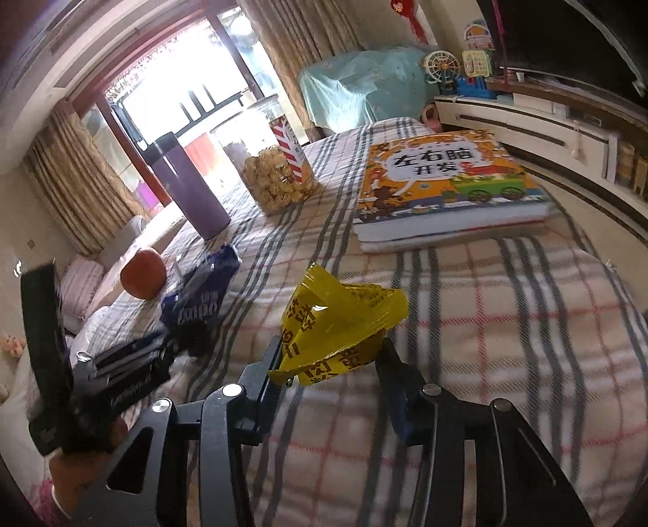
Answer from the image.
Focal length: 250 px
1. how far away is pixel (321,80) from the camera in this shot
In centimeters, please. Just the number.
147.8
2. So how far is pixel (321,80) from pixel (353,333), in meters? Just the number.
2.081
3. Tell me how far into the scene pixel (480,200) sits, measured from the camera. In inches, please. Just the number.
6.0
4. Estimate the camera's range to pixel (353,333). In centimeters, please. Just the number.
9.2
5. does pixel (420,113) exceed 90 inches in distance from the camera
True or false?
false
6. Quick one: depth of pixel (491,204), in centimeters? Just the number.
14.6
